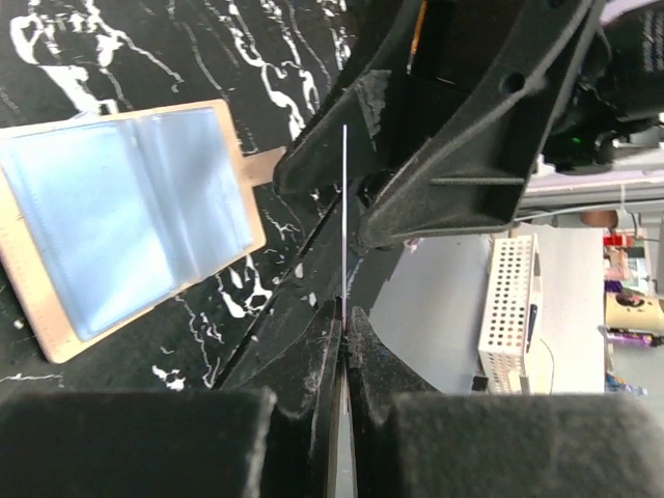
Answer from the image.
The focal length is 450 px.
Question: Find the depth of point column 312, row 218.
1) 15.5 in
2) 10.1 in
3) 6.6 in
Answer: 1

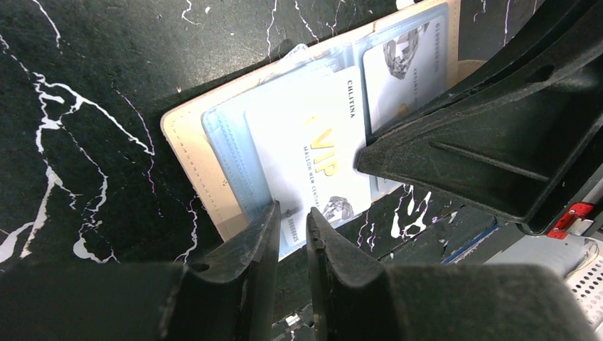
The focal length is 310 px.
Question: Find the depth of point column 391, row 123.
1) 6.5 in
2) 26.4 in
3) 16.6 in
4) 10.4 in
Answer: 1

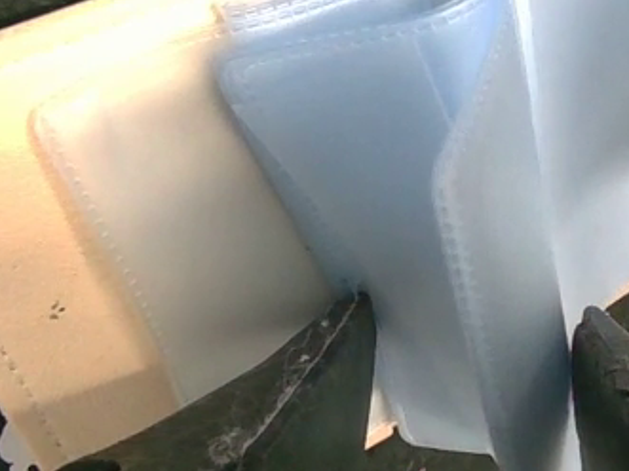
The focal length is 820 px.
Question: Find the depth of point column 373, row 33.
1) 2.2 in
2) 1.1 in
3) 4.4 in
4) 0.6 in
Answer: 3

